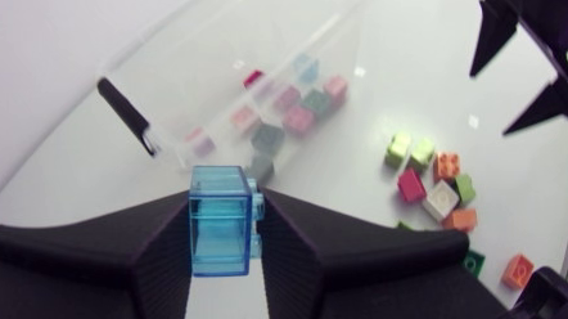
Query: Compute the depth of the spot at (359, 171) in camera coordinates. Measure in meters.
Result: 0.372
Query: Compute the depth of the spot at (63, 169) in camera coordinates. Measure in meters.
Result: 0.443
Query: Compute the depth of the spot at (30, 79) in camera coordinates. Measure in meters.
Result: 0.406
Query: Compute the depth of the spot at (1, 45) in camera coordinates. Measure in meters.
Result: 0.326
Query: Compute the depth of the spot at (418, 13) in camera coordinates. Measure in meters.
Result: 0.511
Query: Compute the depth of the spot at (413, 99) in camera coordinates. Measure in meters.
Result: 0.415
